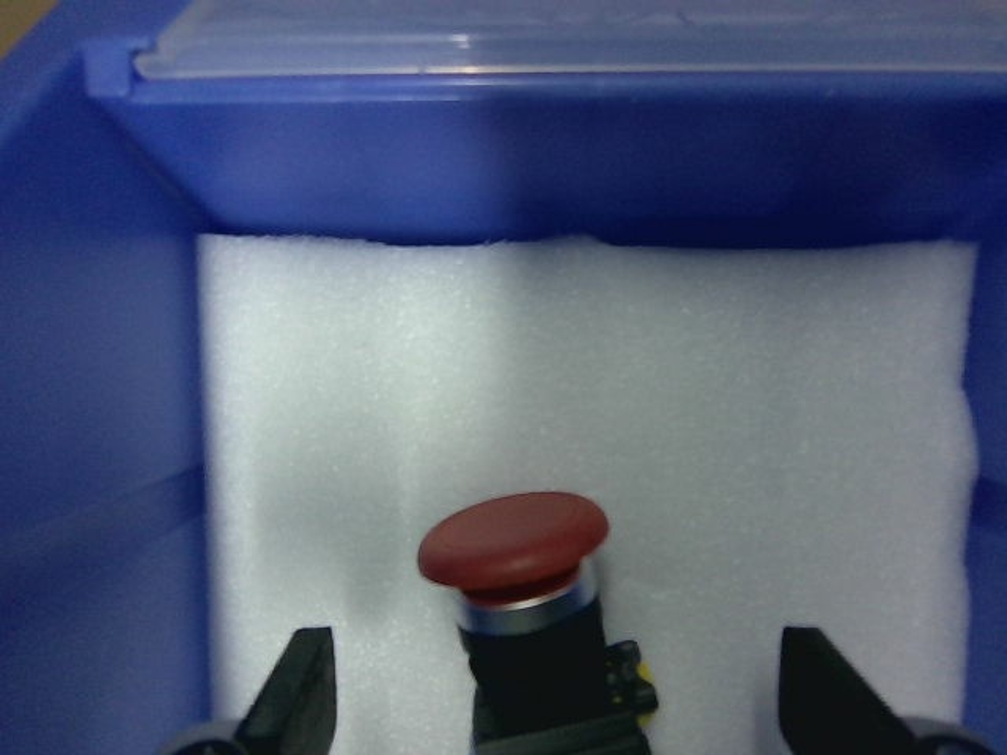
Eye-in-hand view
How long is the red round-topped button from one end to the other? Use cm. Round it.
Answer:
4 centimeters
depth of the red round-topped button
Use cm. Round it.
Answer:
15 centimeters
